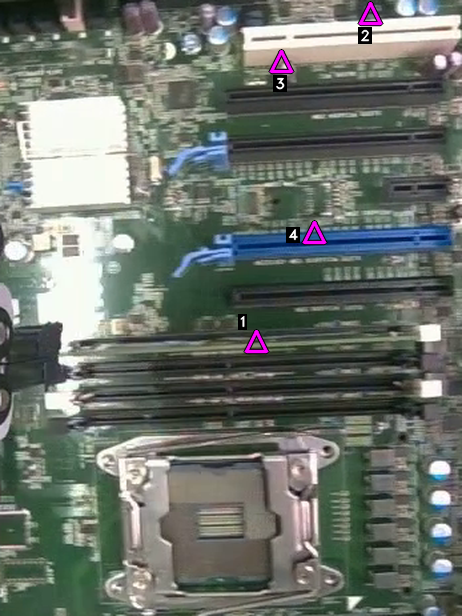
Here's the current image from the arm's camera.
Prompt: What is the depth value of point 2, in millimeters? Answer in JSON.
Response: {"answer_mm": 219}

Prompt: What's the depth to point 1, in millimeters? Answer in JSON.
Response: {"answer_mm": 221}

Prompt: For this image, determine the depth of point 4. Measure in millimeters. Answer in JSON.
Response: {"answer_mm": 218}

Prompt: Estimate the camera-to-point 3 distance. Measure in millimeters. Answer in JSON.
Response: {"answer_mm": 219}

